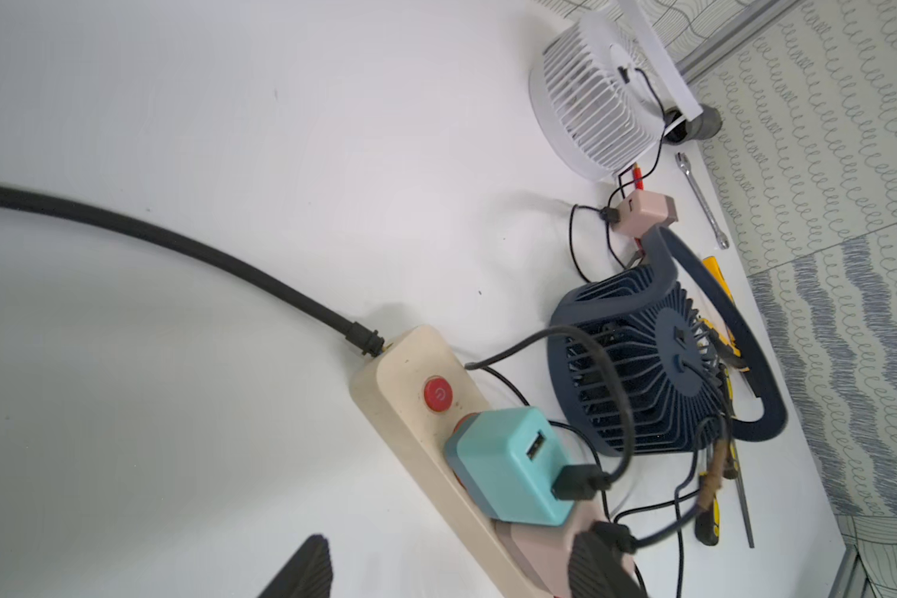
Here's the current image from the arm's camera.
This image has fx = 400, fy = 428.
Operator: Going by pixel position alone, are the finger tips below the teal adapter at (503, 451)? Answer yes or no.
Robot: yes
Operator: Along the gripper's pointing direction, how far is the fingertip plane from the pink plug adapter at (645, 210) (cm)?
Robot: 32.0 centimeters
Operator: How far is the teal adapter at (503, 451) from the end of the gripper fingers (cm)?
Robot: 5.9 centimeters
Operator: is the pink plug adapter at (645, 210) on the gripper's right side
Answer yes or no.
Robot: yes
